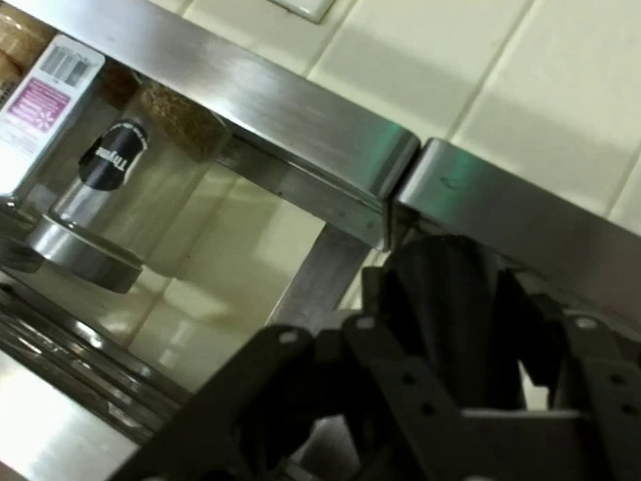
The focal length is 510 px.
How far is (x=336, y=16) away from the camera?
0.893 ft

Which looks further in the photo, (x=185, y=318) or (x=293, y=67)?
(x=293, y=67)

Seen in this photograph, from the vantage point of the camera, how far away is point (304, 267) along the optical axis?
0.242m

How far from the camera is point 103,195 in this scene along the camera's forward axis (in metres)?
0.204

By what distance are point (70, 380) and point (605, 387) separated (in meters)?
0.160

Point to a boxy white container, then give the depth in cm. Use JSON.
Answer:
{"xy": [33, 125], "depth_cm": 21.7}

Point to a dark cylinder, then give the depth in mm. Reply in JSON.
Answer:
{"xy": [453, 325], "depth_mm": 138}

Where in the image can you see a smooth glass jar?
(129,185)

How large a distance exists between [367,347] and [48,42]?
8.30 inches

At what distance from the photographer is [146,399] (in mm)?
211

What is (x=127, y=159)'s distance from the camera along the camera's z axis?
0.672 feet

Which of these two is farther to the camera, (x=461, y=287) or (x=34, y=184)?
(x=34, y=184)

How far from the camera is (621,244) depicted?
14.2 centimetres

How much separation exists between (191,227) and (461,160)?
148 mm

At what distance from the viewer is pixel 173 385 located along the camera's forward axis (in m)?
0.235

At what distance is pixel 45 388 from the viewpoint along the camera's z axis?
15.6cm

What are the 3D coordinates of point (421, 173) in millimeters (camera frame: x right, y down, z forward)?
(32, -21, 157)

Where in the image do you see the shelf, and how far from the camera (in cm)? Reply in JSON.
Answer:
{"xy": [319, 125], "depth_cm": 16.4}

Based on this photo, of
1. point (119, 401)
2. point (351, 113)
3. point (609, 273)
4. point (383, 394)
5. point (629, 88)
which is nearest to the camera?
point (383, 394)

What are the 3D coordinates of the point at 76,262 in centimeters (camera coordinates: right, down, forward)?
(-9.3, 0.8, 20.0)

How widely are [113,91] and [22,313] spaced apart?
108 mm
